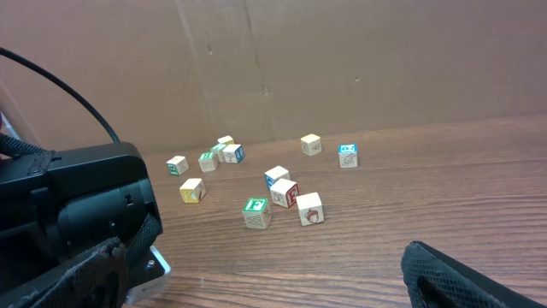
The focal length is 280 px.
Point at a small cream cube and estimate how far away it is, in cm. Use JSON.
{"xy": [312, 148], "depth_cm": 54.5}
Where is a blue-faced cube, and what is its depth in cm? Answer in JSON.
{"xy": [346, 149], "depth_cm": 47.9}
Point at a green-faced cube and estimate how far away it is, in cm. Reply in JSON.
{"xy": [177, 163], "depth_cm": 58.2}
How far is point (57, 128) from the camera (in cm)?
83.9
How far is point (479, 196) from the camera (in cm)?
35.6
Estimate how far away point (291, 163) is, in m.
0.541
